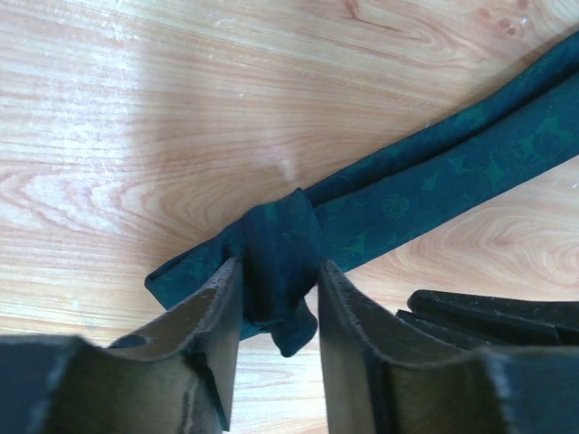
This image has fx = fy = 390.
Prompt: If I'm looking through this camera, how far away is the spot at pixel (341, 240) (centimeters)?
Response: The camera is 16.8 centimeters from the spot at pixel (341, 240).

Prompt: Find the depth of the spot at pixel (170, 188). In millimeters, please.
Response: Estimated at 156 millimeters.

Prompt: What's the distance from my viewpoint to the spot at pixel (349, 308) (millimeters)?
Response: It's roughly 96 millimeters from the lens.

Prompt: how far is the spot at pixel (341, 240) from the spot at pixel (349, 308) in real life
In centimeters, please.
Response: They're about 7.3 centimeters apart.

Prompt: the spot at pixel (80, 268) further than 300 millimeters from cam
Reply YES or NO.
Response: NO

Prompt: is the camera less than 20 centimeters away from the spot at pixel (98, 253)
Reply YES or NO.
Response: YES

